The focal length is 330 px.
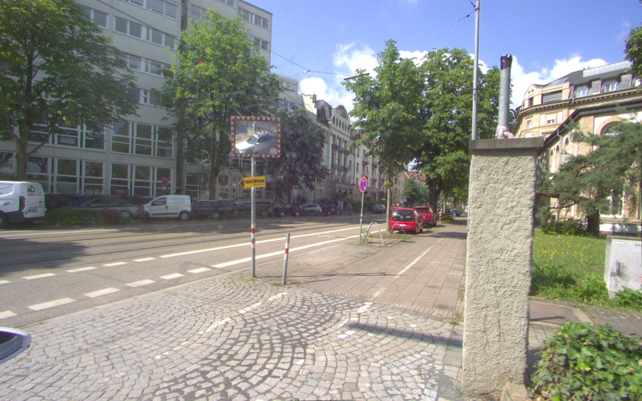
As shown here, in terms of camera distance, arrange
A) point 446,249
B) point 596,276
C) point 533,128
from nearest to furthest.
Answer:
1. point 596,276
2. point 446,249
3. point 533,128

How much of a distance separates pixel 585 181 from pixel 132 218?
23.6 metres

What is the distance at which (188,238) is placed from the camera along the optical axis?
1227 cm

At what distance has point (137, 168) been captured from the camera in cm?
3204

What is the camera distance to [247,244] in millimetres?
11621

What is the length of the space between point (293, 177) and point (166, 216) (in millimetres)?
19414

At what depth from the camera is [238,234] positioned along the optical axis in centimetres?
1475

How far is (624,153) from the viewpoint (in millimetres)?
14277

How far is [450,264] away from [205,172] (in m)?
30.9

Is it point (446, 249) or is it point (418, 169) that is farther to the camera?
point (418, 169)

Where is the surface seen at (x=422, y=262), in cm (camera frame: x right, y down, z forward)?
(274, 145, 887)

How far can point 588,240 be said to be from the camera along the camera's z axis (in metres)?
14.8

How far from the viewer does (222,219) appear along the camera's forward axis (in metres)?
24.8

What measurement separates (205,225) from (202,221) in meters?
3.79

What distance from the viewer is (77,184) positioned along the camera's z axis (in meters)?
27.4

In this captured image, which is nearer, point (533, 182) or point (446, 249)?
point (533, 182)

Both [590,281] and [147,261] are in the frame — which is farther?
[147,261]

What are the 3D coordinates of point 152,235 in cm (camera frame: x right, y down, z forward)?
(-661, 107, 1289)

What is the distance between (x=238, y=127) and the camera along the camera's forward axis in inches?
244

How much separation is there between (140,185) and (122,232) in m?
19.4

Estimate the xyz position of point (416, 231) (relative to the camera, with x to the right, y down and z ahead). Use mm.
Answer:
(5456, 1384, 18924)

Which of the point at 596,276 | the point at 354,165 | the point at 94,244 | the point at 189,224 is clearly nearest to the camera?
the point at 596,276

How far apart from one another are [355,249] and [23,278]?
866 cm
